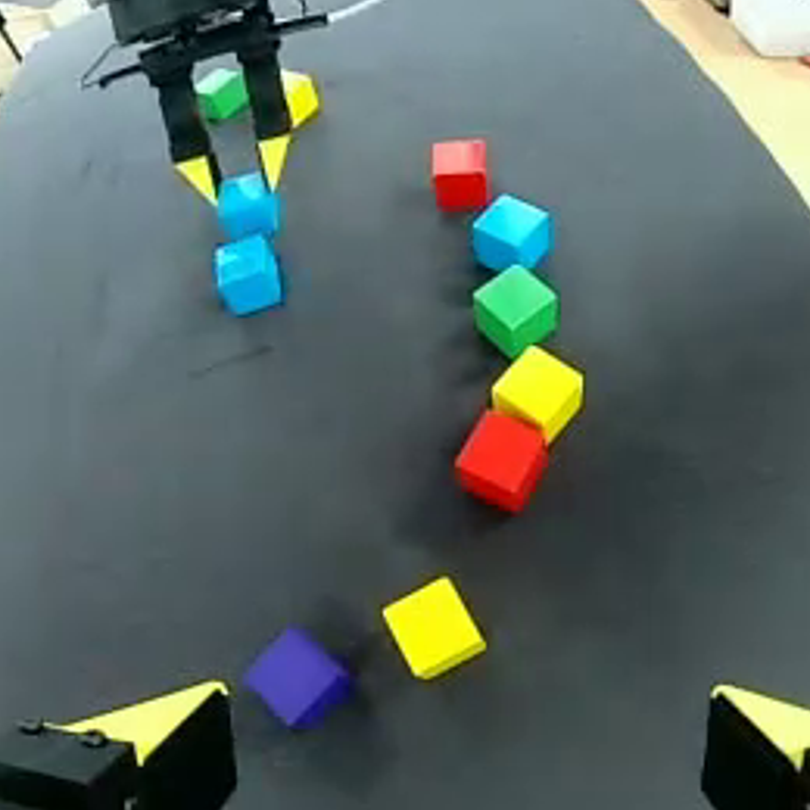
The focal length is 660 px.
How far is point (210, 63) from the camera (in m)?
0.50
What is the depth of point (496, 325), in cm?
32.1
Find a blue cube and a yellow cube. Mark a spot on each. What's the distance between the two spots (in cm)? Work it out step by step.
Blue cube: pixel (515, 232), depth ≈ 33.0 cm
Yellow cube: pixel (431, 627), depth ≈ 25.8 cm
Gap in the image plane ≈ 19.1 cm
Depth gap = 33.0 - 25.8 = 7.2 cm
Distance = sqrt(gap in the image plane^2 + depth gap^2) = sqrt(19.1^2 + 7.2^2) = 20.4 cm
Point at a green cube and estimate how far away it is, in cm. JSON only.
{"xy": [515, 303], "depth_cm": 31.3}
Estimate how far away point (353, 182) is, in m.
0.40
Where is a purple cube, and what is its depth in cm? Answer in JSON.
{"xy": [294, 674], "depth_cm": 25.4}
